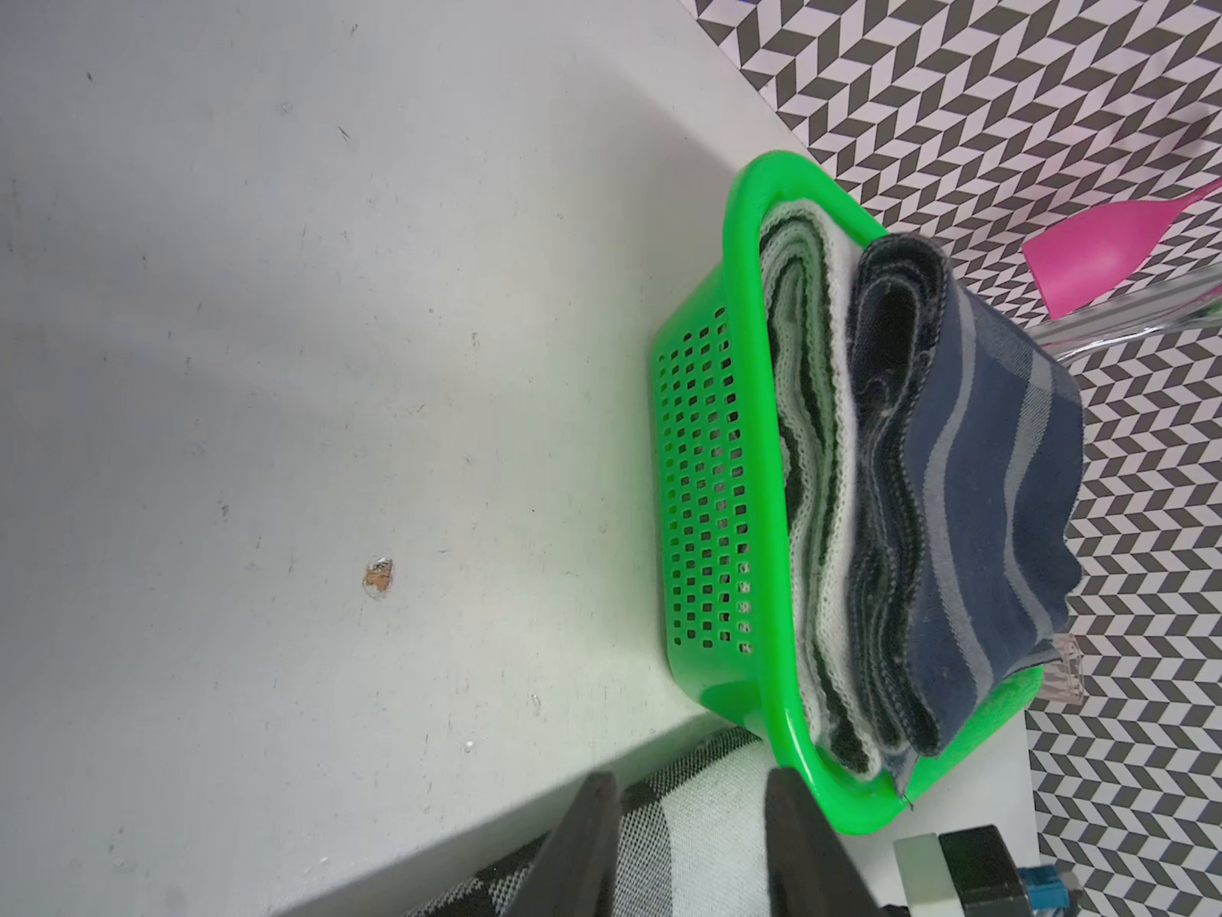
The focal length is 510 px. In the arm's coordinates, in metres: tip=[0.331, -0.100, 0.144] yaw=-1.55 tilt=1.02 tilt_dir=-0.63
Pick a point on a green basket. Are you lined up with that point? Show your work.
Green basket: pixel (723, 504)
Going straight down, the gripper lands at: (398, 700)
Gap right in the image: about 0.095 m
Gap up in the image: about 0.068 m
Image right, in the arm's axes = (cos(yaw), sin(yaw)) = (cos(-1.55), sin(-1.55)) = (0.021, -1.000)
Image up, in the arm's axes = (-sin(yaw), cos(yaw)) = (1.000, 0.021)
Move = gap right * image right + gap up * image up = 0.095 * (0.021, -1.000) + 0.068 * (1.000, 0.021) = (0.070, -0.094) m
Target = tip + move = (0.331, -0.100) + (0.070, -0.094) = (0.401, -0.194) m
Length of the move = sqrt(0.070^2 + (-0.094)^2) = 0.117 m
Lined up (within 0.02 m)? 0.117 >= 0.02, so no
